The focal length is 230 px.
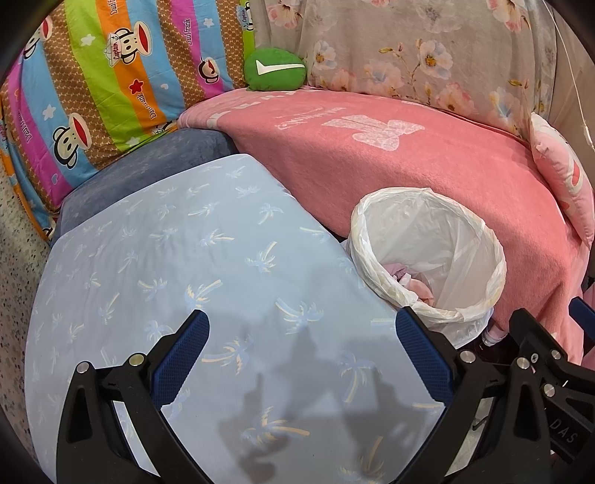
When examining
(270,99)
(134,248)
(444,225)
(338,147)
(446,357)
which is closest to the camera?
(446,357)

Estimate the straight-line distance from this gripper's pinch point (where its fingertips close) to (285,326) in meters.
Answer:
0.103

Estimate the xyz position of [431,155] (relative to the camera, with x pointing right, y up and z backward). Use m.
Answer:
(0.276, 0.190, -0.407)

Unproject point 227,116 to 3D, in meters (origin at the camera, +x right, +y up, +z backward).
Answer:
(-0.267, 0.454, -0.694)

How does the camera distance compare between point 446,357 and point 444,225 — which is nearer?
point 446,357

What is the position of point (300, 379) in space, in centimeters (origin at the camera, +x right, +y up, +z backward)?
(-0.2, -12.2, -18.1)

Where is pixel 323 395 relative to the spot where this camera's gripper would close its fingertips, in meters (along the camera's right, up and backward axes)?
(0.019, -0.098, -0.038)

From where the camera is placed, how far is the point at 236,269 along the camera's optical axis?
0.898 ft

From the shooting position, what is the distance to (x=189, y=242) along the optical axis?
314mm

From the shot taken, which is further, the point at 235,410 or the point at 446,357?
the point at 235,410

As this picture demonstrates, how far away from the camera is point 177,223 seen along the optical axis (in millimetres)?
347

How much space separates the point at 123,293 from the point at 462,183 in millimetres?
580

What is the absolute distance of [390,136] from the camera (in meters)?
0.472

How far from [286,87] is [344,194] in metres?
0.910

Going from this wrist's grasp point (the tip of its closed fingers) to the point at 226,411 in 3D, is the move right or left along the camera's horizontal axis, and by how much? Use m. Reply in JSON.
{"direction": "left", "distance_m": 0.069}

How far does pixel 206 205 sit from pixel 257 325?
0.823ft

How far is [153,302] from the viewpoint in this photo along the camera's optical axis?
0.240m

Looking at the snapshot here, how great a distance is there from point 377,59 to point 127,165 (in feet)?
3.683

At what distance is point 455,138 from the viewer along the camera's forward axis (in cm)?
48.3

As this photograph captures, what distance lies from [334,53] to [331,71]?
0.107 m

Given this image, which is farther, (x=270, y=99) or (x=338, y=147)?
(x=270, y=99)

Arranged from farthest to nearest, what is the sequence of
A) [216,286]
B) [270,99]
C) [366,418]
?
1. [270,99]
2. [216,286]
3. [366,418]

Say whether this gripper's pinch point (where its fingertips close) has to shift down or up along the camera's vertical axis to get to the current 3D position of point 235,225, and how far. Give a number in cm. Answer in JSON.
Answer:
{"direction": "up", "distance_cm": 6.3}

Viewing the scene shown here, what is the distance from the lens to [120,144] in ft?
2.222

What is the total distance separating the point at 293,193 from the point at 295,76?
2.794ft

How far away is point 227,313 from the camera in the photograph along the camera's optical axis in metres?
0.232

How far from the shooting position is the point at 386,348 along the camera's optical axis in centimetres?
19.4
